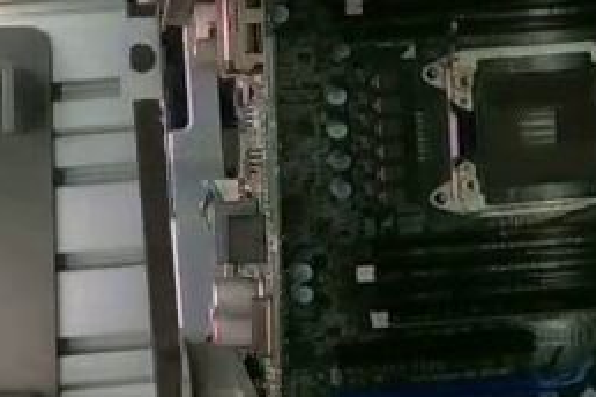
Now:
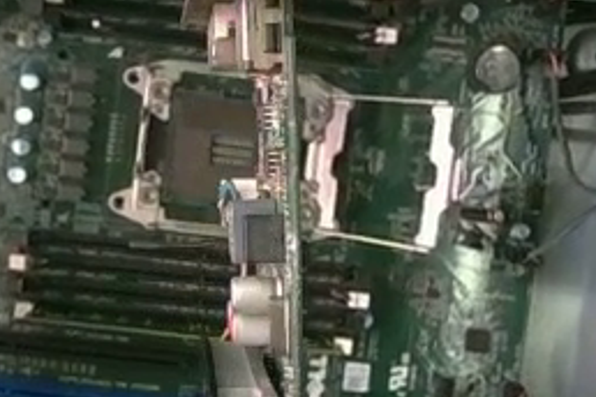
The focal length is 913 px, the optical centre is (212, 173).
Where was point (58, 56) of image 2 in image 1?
[354, 67]
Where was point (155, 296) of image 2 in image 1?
[488, 282]
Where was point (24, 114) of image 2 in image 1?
[338, 129]
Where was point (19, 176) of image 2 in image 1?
[345, 190]
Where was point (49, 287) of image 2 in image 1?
[387, 293]
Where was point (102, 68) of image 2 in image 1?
[402, 70]
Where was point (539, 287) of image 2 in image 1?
out of view
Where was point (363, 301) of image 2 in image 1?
out of view
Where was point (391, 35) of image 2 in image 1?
out of view
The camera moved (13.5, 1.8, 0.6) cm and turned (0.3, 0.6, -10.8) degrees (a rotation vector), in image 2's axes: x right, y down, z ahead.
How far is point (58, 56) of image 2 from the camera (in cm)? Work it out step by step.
In image 1: (354, 67)
Lens distortion: small
With the camera's turn undone = (354, 67) rotated by (-0.3, -0.6, 10.8) degrees = (361, 100)
Shift in x = 361 - 58 = 303 px
Pixels from centre = 361 - 212 = 149 px
Depth = (focal length * move right - pixels from centre * move ahead) / shift = (913 * 13.5 - 149 * 0.6) / 303 = (12325.5 - 89.4) / 303 = 12236.1 / 303 = 40.4 cm
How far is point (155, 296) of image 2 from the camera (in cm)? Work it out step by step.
In image 1: (488, 282)
Lens distortion: small
With the camera's turn undone = (488, 282) rotated by (-0.3, -0.6, 10.8) degrees = (452, 335)
Shift in x = 452 - 155 = 297 px
Pixels from centre = 452 - 212 = 240 px
Depth = (focal length * move right - pixels from centre * move ahead) / shift = (913 * 13.5 - 240 * 0.6) / 297 = (12325.5 - 144) / 297 = 12181.5 / 297 = 41.0 cm
